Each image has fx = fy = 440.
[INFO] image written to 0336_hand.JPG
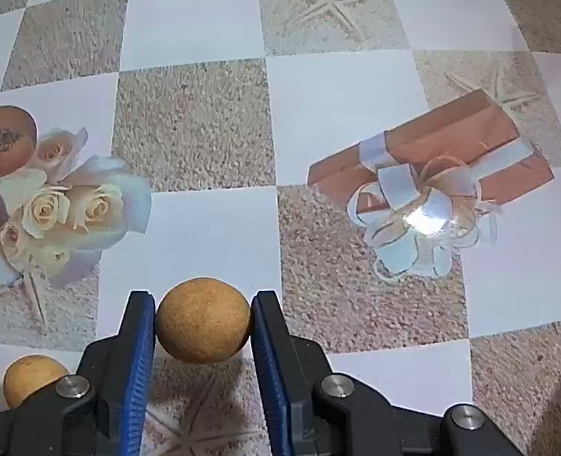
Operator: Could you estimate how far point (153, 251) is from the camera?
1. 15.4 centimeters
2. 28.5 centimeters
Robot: 1
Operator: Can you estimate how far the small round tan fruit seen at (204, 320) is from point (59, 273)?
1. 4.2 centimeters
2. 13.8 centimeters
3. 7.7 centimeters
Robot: 3
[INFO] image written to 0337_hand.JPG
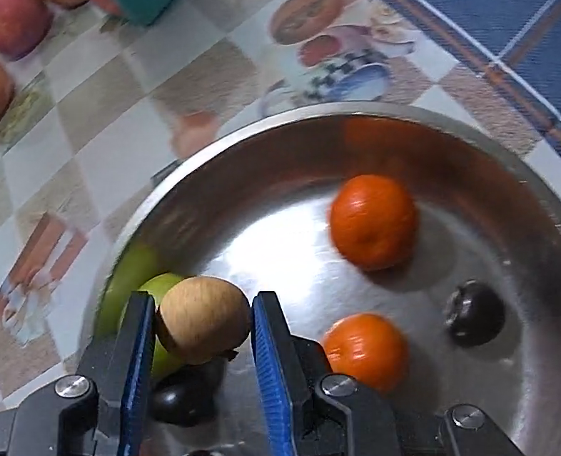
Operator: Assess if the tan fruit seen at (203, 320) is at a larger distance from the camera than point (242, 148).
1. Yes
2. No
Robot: 2
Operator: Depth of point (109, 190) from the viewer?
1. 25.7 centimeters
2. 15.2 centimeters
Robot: 1
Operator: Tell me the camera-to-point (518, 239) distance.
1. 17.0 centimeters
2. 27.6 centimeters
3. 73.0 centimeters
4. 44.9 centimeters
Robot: 1
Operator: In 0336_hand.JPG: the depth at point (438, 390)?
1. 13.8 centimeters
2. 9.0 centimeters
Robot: 1
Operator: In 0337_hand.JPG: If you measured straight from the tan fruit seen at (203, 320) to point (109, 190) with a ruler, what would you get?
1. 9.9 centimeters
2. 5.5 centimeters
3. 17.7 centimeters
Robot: 3
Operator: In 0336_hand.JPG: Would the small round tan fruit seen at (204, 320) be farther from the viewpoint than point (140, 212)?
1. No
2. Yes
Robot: 1
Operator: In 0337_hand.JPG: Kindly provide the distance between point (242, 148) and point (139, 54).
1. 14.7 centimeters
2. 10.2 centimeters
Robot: 1
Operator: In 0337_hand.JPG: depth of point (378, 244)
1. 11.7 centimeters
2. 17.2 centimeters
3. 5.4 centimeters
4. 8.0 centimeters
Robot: 2
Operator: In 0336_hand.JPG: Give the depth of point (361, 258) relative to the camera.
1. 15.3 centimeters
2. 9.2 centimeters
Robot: 1
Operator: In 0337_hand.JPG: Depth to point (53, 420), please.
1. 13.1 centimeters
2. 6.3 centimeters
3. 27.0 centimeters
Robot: 2
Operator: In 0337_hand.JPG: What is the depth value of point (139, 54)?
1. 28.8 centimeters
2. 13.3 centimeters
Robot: 1
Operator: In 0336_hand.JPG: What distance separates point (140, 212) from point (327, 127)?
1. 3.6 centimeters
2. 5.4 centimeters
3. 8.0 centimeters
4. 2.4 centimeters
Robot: 3
